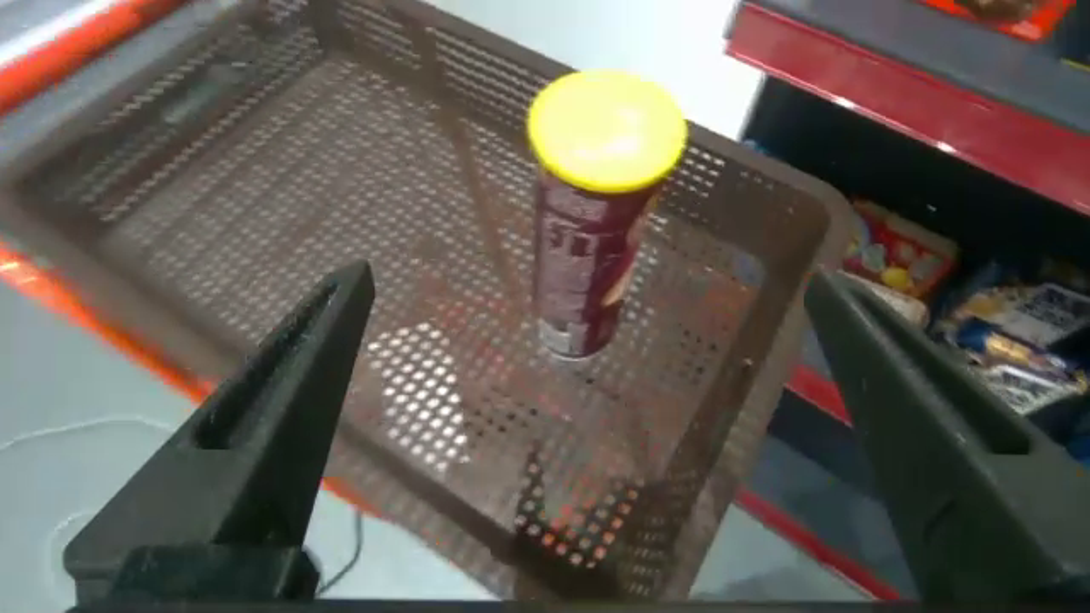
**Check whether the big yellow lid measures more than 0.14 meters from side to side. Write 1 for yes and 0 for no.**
0

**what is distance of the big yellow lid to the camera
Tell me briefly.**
0.265 meters, roughly.

